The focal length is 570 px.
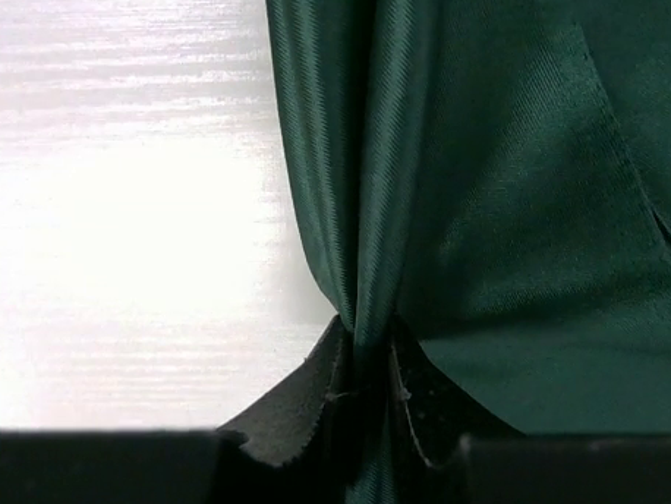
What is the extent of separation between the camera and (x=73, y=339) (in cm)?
15.6

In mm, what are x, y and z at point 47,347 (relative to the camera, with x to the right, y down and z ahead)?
(-77, 26, 158)

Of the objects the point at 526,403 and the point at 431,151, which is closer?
the point at 431,151

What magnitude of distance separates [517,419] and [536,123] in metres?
0.079

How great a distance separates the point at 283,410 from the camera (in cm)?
9.1

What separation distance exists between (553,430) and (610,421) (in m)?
0.016

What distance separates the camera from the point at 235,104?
134 mm

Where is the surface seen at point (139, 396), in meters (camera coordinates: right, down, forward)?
(-0.054, 0.040, 0.161)

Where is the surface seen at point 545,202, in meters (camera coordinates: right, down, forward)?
(0.050, -0.012, 0.133)

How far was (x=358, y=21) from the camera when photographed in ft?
0.380

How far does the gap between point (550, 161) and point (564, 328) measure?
0.143 ft

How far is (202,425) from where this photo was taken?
0.535 feet

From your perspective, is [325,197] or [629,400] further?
[629,400]

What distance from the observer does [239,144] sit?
13.7cm

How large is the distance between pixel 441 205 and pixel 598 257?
4.2 cm

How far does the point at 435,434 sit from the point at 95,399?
116mm

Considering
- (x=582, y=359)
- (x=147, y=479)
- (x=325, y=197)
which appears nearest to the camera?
(x=147, y=479)

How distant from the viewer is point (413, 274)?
0.137 meters

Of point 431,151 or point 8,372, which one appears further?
point 8,372

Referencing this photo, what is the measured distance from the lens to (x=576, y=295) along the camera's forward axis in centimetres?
13.9

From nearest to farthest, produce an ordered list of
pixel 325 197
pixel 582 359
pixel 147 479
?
pixel 147 479 → pixel 325 197 → pixel 582 359

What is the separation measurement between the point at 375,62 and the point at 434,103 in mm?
16

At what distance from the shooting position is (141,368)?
0.158 m
